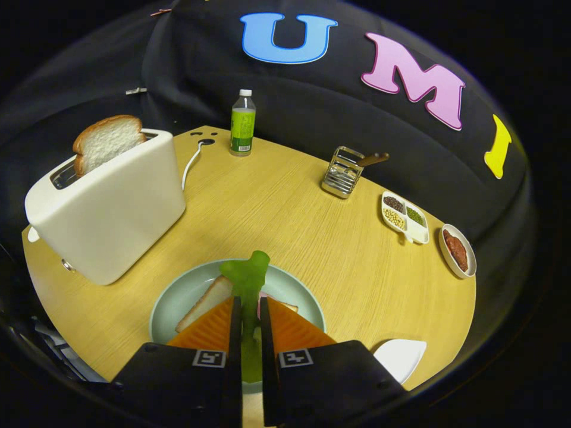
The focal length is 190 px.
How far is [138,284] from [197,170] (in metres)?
0.328

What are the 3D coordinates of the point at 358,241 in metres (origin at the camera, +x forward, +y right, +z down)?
(0.355, 0.142, 0.057)

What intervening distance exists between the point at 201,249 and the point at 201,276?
63 millimetres

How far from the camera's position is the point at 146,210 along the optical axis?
0.662 ft

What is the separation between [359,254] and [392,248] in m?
0.098

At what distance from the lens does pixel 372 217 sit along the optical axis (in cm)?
42.9

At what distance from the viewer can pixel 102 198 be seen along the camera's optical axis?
0.127m

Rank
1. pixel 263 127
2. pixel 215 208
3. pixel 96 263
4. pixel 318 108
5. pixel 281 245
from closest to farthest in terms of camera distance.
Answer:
pixel 96 263 → pixel 281 245 → pixel 215 208 → pixel 318 108 → pixel 263 127

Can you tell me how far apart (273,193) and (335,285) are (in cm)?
24.4

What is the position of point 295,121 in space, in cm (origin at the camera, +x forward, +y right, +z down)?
(59.2, 4.7, -35.7)

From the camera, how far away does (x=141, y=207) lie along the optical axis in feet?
0.625

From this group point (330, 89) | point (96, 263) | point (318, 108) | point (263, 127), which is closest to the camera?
point (96, 263)

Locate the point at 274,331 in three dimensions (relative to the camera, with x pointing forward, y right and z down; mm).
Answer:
(90, -3, 74)

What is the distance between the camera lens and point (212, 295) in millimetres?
193

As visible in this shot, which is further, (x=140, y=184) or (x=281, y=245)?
(x=281, y=245)

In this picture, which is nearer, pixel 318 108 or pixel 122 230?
pixel 122 230

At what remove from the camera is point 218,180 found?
1.335ft

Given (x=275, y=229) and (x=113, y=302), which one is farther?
(x=275, y=229)

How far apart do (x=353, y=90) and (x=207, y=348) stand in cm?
67.8

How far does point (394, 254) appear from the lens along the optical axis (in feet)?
1.149

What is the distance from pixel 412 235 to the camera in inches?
15.16

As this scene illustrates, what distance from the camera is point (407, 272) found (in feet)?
1.043

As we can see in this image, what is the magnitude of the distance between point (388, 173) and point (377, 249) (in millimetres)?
376
